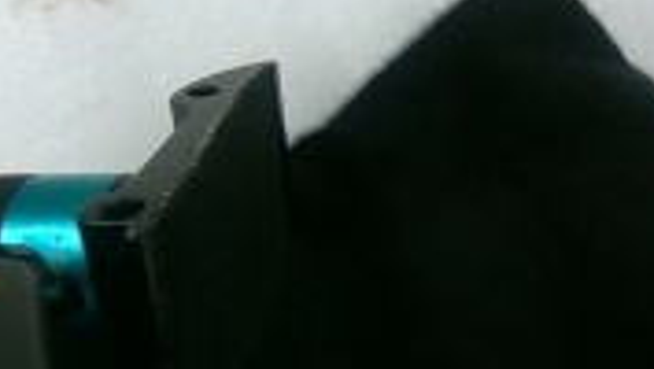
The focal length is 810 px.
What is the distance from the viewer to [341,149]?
107 mm

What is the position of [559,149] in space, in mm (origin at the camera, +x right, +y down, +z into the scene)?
(29, -4, 96)

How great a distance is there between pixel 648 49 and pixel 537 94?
0.083 feet

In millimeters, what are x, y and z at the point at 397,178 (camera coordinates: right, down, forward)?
(9, -1, 102)

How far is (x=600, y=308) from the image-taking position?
87 mm

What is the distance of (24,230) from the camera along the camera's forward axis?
0.081m

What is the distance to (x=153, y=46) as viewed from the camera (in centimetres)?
13.5

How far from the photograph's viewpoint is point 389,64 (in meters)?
0.122

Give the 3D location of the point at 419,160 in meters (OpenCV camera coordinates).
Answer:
(0.012, -0.003, 0.102)

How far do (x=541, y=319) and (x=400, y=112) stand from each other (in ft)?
0.110

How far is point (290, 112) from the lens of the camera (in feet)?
0.405

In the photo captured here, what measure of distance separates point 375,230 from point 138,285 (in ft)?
0.117

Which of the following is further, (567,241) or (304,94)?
(304,94)

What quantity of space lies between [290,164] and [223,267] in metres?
0.025

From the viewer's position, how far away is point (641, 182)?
0.297ft

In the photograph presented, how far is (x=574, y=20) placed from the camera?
0.380 feet

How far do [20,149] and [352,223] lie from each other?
60mm

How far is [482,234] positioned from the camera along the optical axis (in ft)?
0.312
